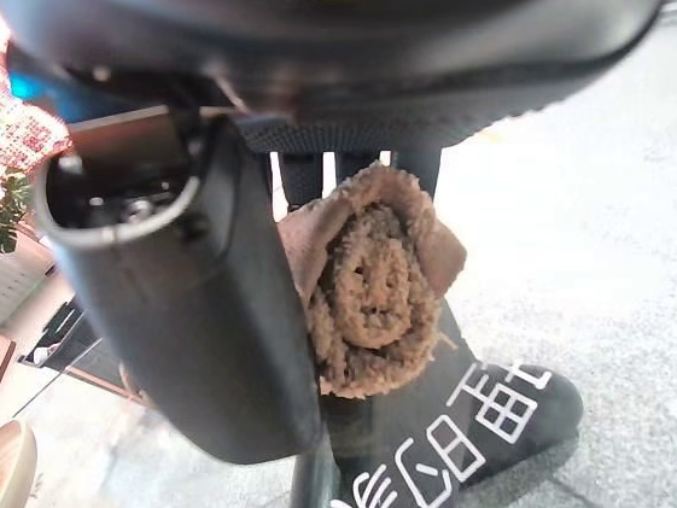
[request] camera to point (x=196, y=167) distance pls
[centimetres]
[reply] 6 centimetres
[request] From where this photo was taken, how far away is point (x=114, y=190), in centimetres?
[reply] 6 centimetres
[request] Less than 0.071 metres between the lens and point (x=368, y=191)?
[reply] no
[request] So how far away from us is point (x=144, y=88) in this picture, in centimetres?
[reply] 5 centimetres
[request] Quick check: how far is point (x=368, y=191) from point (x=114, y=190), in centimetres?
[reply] 6 centimetres
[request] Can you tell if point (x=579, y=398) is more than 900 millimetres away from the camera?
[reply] no
